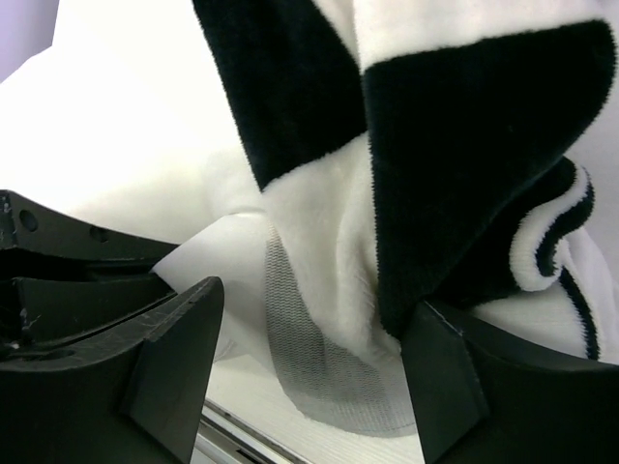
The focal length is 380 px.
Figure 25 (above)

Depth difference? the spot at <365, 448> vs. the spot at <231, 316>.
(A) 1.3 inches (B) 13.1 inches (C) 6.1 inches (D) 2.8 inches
C
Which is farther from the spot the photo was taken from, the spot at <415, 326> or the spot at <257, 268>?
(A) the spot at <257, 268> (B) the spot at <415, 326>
A
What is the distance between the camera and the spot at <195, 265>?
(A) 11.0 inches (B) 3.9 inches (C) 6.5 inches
C
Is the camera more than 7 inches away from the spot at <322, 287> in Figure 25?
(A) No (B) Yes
A
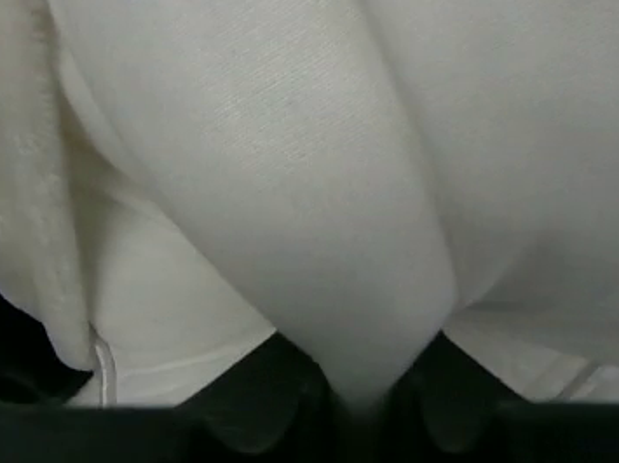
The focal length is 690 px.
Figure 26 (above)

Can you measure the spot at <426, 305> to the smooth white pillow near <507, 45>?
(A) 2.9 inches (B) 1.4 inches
B
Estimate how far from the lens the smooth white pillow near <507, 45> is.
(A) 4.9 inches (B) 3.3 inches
B
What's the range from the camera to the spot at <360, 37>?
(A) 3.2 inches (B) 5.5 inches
A
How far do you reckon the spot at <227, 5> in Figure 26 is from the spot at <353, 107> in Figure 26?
0.7 inches
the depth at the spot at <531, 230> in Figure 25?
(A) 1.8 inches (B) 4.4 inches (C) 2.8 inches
B
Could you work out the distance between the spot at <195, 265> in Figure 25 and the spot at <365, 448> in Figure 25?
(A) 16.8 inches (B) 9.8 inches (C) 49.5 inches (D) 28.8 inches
B
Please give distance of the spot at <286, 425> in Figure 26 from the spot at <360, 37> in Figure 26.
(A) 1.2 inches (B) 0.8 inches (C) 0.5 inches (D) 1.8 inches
D
